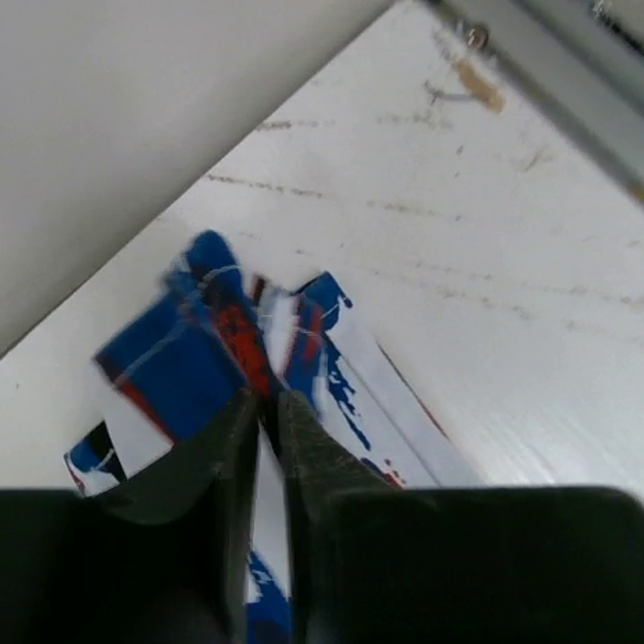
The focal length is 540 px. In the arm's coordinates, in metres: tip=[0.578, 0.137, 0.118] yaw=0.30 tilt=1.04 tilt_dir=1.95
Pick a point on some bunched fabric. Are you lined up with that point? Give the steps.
Bunched fabric: at (187, 362)
Spot straight below the gripper: (270, 399)
Gap right in the picture ~ -0.035 m
Gap up in the picture ~ 0.014 m
Picture right, in the arm's axes = (cos(yaw), sin(yaw)) = (cos(0.30), sin(0.30)) = (0.955, 0.296)
Picture up, in the arm's axes = (-sin(yaw), cos(yaw)) = (-0.296, 0.955)
Move = gap right * picture right + gap up * picture up = -0.035 * (0.955, 0.296) + 0.014 * (-0.296, 0.955) = (-0.038, 0.003) m
Target = tip + move = (0.578, 0.137) + (-0.038, 0.003) = (0.540, 0.140) m
Length of the move = sqrt((-0.038)**2 + 0.003**2) = 0.038 m
Lined up (within 0.02 m)? 0.038 >= 0.02, so no
